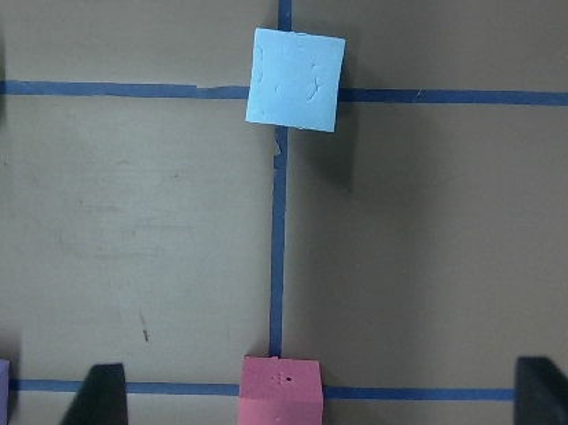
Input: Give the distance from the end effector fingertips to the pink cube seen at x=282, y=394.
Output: approx. 31.8 cm
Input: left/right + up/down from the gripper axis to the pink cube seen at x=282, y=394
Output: left 0.3 cm, down 15.2 cm
